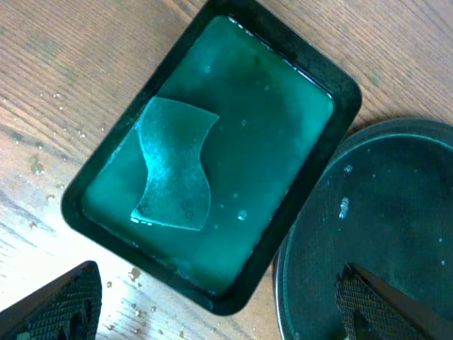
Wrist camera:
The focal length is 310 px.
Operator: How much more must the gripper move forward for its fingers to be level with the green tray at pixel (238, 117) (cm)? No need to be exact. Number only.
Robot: 25
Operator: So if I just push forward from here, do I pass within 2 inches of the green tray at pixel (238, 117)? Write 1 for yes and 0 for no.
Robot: 1
